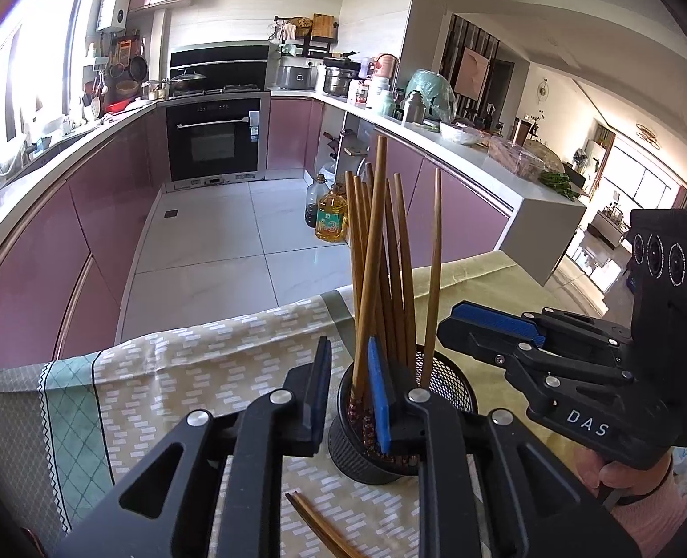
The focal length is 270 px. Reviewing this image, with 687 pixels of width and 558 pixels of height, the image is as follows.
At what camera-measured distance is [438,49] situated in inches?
87.83

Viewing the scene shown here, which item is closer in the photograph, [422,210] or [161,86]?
[422,210]

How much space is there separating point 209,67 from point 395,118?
5.761 ft

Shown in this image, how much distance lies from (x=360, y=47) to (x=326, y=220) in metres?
1.482

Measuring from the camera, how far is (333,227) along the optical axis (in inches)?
63.65

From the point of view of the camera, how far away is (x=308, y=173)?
2220 mm

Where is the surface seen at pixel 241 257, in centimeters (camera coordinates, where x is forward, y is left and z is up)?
(144.4, 56.6, 11.8)

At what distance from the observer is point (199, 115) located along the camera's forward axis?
157.3 cm

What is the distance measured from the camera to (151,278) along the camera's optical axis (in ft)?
3.975

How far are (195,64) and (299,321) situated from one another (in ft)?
8.224

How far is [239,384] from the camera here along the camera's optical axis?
0.228 meters

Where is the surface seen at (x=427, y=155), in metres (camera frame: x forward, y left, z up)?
(0.853, -0.292, 0.428)

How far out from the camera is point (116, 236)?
0.956 meters

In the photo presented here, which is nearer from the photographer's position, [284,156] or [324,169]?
[324,169]

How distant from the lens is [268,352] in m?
0.253

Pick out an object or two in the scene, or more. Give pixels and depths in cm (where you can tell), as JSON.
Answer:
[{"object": "black mesh cup", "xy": [445, 386]}, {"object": "patterned cloth", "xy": [178, 369], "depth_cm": 21.2}]

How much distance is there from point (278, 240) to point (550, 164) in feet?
7.044

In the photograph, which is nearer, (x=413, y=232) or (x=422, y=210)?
(x=422, y=210)
